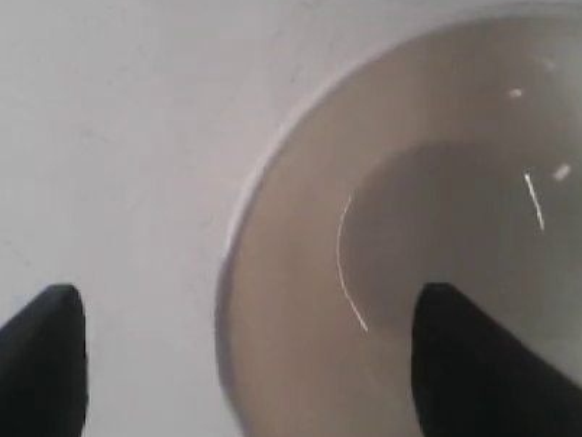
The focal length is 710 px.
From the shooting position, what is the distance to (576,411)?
0.274 feet

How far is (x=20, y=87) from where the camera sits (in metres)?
0.17

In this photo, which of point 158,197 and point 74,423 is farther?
point 158,197

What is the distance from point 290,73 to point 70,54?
57 mm

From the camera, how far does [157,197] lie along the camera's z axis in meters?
0.18

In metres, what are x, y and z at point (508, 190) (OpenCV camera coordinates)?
(0.058, -0.008, 0.195)

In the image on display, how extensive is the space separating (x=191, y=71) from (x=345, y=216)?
0.06 meters

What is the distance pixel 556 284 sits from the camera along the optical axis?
7.98 inches

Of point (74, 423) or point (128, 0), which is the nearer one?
point (74, 423)

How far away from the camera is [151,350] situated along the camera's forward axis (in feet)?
0.63

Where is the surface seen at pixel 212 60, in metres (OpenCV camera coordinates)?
(-0.020, -0.041, 0.180)

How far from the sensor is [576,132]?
196 mm

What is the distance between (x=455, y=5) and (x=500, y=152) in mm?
41

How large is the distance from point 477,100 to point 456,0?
27 mm

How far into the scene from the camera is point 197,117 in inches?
7.19

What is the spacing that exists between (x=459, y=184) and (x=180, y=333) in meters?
0.08

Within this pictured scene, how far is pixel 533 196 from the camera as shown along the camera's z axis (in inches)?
7.74

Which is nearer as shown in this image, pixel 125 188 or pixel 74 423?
pixel 74 423

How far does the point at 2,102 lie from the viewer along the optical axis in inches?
6.90

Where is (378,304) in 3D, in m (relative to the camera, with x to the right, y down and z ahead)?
(0.023, 0.023, 0.196)

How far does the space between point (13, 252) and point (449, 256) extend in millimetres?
115
